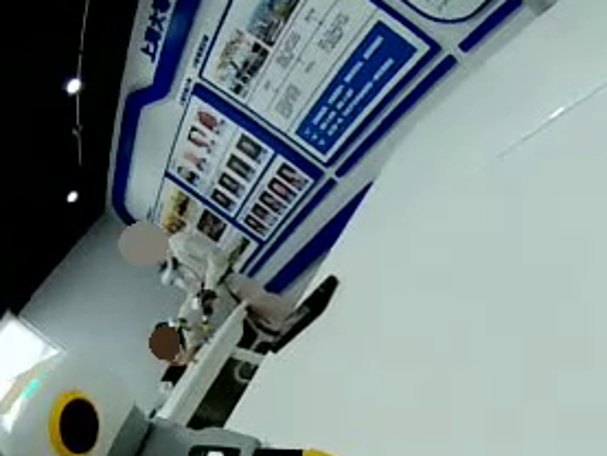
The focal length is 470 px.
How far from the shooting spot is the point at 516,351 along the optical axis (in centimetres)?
20.3

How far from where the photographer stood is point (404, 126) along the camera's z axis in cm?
256.4

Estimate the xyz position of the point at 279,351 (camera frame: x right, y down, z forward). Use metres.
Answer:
(-0.037, 0.188, 0.687)

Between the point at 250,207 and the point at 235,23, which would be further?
the point at 250,207

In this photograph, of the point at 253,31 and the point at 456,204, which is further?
the point at 253,31

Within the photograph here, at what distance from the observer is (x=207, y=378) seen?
1.959 meters

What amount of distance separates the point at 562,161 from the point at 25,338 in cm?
459.5

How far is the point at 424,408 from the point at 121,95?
11.954 feet

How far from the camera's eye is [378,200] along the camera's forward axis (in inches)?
33.26

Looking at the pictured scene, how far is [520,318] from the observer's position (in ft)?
0.721

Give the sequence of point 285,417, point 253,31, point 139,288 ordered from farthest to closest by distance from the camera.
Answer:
point 139,288, point 253,31, point 285,417

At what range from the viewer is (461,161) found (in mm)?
547

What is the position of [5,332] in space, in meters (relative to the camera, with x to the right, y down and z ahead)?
(-2.885, 0.810, 3.737)

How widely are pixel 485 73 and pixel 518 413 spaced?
841 millimetres

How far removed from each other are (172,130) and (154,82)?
1.408 feet

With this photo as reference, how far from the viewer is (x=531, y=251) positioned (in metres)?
0.259

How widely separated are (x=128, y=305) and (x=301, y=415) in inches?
167.88

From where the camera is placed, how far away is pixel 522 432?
0.520 feet

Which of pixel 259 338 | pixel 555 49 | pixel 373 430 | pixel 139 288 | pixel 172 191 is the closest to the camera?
pixel 373 430

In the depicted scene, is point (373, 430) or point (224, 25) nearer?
point (373, 430)

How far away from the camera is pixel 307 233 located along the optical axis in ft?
11.702

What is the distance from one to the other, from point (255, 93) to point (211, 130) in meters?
0.544

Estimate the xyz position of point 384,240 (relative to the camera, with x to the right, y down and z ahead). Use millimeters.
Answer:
(105, 14, 602)
